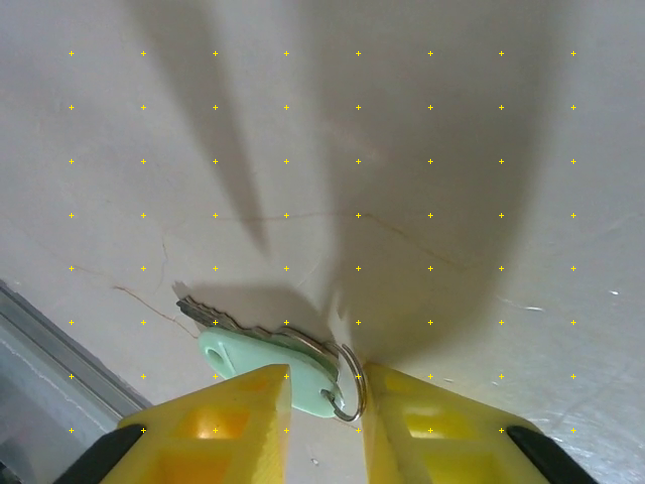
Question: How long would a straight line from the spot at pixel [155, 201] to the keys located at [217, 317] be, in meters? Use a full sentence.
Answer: The actual distance between the spot at pixel [155, 201] and the keys located at [217, 317] is close to 0.036 metres.

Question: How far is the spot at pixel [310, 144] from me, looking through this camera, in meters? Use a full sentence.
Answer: From the lens, the spot at pixel [310, 144] is about 0.072 metres away.

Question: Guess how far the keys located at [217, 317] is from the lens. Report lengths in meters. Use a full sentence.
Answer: The keys located at [217, 317] have a depth from the camera of 0.111 metres.

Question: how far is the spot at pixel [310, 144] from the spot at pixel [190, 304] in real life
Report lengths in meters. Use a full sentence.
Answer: The real-world distance between the spot at pixel [190, 304] and the spot at pixel [310, 144] is approximately 0.067 metres.

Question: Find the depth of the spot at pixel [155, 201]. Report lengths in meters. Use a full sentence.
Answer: The distance from the camera to the spot at pixel [155, 201] is 0.102 metres.

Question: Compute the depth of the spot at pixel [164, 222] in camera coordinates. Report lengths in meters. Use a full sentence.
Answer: The depth at the spot at pixel [164, 222] is 0.104 metres.

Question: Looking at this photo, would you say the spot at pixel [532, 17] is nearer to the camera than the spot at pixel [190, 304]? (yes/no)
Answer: yes

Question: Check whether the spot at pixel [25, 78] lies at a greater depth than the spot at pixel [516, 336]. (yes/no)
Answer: yes

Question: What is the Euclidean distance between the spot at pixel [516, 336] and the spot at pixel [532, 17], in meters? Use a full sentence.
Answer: The segment joining the spot at pixel [516, 336] and the spot at pixel [532, 17] has a length of 0.051 metres.

